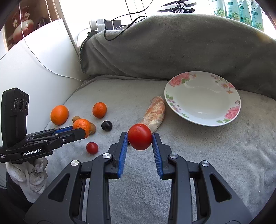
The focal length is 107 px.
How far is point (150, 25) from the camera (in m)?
0.197
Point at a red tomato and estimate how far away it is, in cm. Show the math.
Location: (140, 132)
Edges: (138, 123), (141, 150)
Size in the image = √((141 − 138)² + (150 − 123)²) = 27 px
True size ≈ 3.1 cm
Depth = focal length × true size ÷ size in the image = 107 × 3.1 ÷ 27 = 12.3 cm
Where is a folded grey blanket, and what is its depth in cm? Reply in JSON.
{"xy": [172, 46], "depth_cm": 21.6}
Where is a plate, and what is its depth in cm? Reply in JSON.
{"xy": [201, 103], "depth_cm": 20.4}
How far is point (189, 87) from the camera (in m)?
0.244
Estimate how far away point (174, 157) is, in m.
0.075
